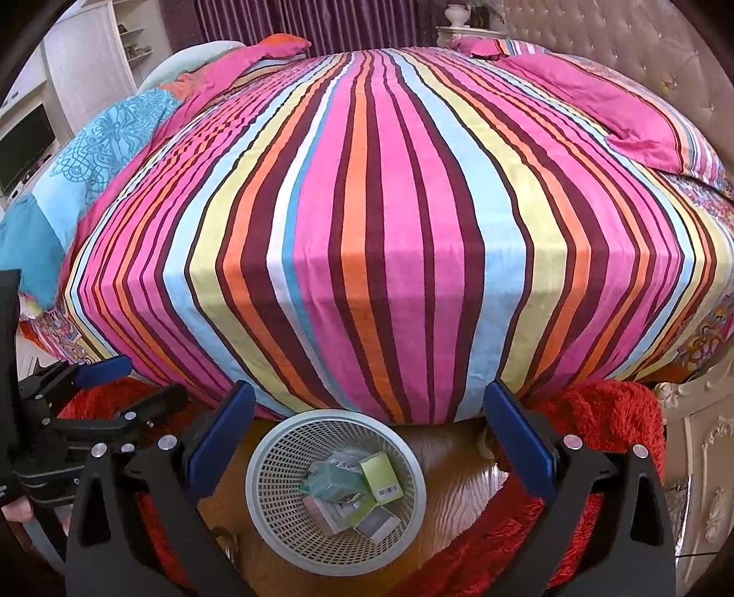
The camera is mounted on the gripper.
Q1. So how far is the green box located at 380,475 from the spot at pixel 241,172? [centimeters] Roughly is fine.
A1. 47

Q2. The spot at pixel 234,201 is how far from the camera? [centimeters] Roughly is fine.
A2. 23

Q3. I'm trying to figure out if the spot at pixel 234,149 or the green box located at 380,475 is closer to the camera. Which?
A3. spot at pixel 234,149

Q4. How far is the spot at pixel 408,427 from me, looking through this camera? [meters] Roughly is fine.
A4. 0.56

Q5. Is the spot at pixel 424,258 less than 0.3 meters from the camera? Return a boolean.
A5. true

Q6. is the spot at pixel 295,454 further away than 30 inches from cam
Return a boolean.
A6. false

